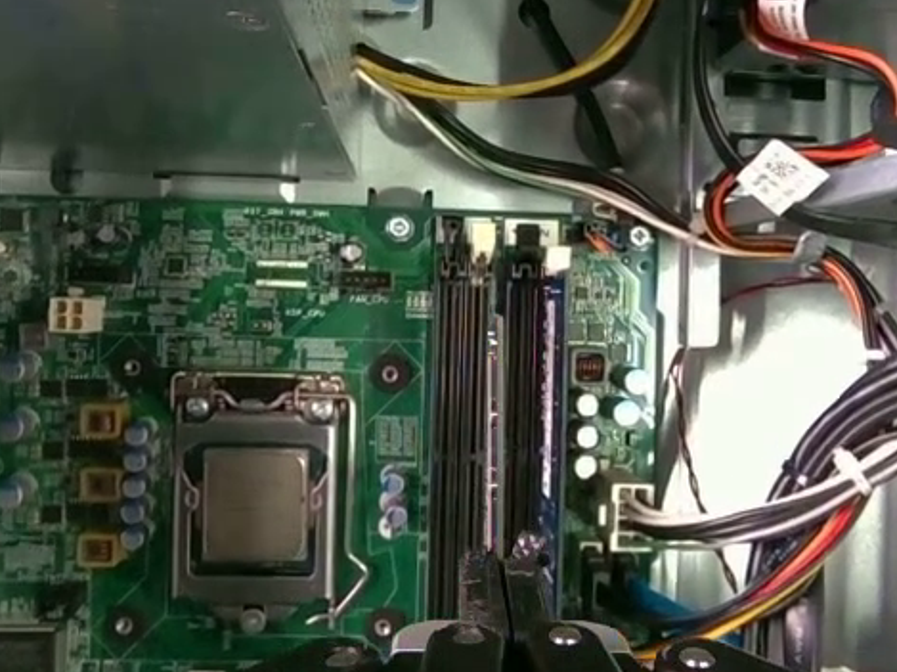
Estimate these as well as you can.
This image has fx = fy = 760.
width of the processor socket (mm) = 30
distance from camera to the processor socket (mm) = 217
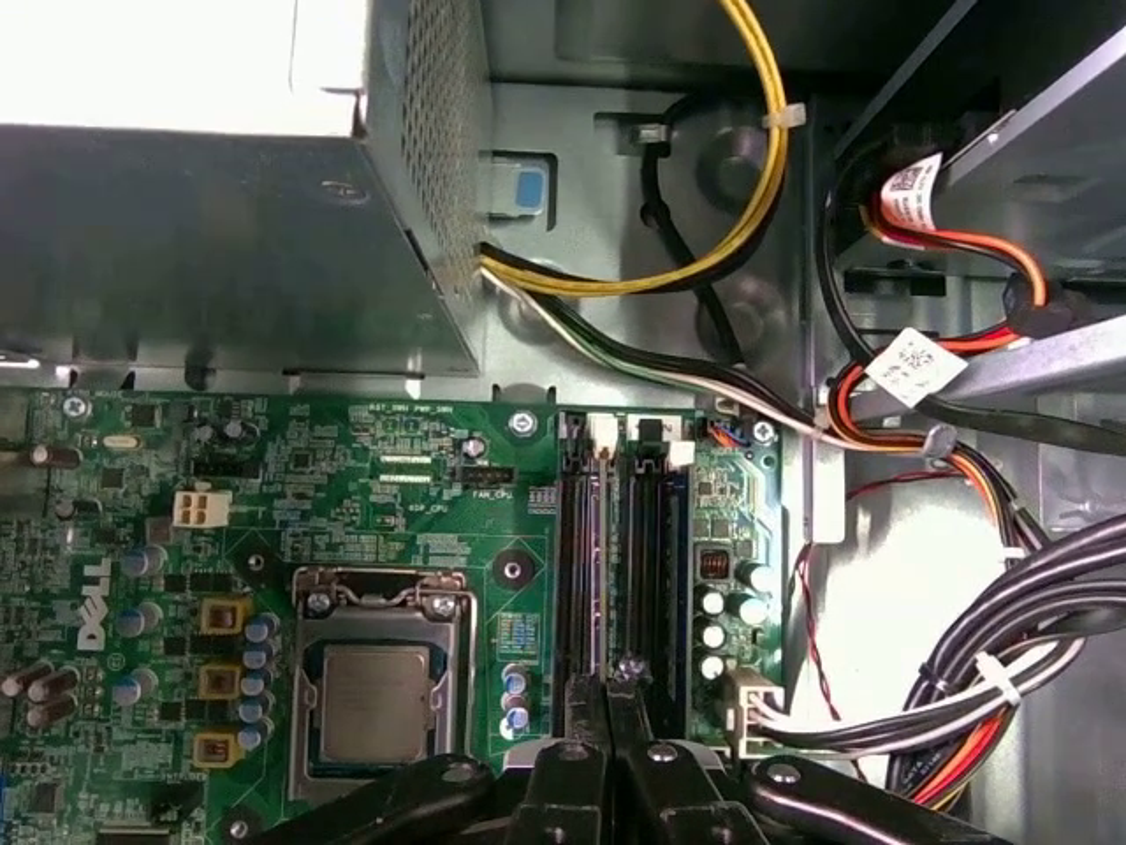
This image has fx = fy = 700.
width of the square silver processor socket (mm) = 31
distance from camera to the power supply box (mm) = 97
